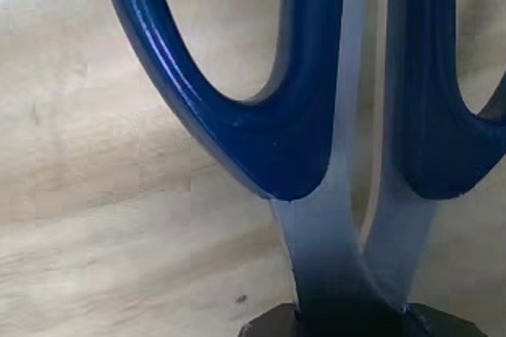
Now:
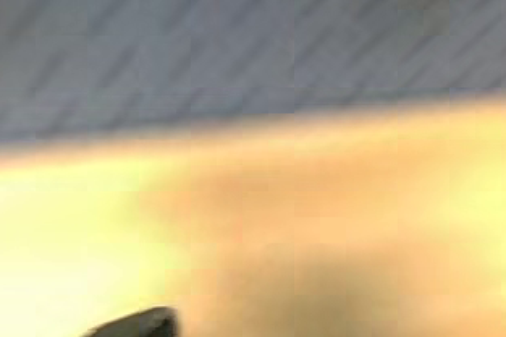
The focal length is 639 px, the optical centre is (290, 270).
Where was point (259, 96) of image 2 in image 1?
out of view
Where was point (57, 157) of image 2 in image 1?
out of view
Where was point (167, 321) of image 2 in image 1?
on the gripper
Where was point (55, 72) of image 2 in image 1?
out of view
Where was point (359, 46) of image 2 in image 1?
out of view
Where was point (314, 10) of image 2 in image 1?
out of view
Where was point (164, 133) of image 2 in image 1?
out of view
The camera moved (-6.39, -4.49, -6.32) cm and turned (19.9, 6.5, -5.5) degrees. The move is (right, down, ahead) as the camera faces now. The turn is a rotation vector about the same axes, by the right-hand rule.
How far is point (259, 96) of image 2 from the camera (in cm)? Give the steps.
In image 1: out of view, so can't triangulate
Estimated depth ≈ 26.0 cm
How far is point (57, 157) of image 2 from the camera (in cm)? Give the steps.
In image 1: out of view, so can't triangulate
Estimated depth ≈ 25.6 cm
